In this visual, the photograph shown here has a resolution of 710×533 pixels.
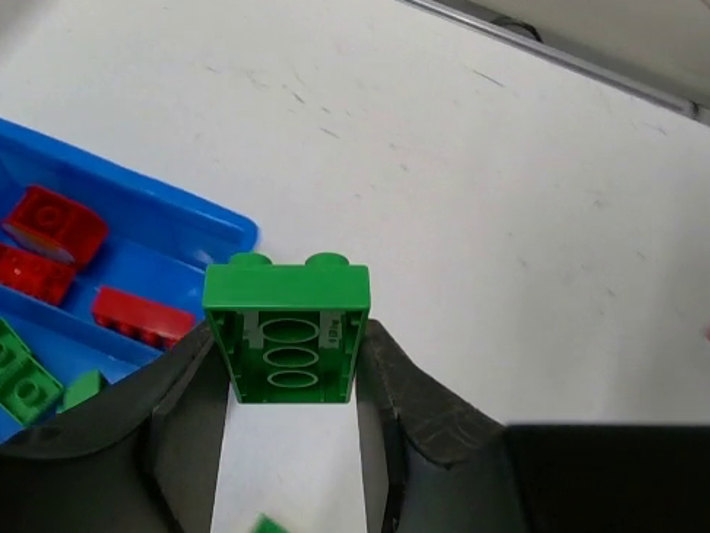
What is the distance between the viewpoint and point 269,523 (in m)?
0.33

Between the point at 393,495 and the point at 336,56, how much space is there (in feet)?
1.66

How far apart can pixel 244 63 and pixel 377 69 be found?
12.2 centimetres

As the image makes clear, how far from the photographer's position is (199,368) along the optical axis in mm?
106

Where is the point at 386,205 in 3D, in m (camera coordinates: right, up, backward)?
(0.025, 0.050, -0.471)

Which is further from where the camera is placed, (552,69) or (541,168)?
(552,69)

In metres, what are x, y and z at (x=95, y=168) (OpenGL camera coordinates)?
(-0.159, 0.060, -0.340)

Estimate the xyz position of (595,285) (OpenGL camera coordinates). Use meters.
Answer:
(0.194, -0.015, -0.479)

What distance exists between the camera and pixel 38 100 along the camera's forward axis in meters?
0.45

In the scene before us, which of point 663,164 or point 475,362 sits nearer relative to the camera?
point 475,362

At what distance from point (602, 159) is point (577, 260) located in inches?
4.58

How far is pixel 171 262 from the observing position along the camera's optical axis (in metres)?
0.41

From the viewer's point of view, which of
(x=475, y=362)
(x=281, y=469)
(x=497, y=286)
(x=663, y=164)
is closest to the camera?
(x=281, y=469)

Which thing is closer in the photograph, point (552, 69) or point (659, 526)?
point (659, 526)

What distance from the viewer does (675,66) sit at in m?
0.65

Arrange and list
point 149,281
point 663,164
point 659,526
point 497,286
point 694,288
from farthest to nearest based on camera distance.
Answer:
point 663,164 → point 694,288 → point 497,286 → point 149,281 → point 659,526

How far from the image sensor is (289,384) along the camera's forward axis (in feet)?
0.50

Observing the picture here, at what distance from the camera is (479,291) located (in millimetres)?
454

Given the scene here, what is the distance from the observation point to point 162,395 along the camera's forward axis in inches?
3.56

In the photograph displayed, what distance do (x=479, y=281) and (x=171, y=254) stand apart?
9.29 inches

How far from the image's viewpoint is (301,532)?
35.5 cm

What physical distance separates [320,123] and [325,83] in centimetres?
4.5

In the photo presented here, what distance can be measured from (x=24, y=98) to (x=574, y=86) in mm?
503
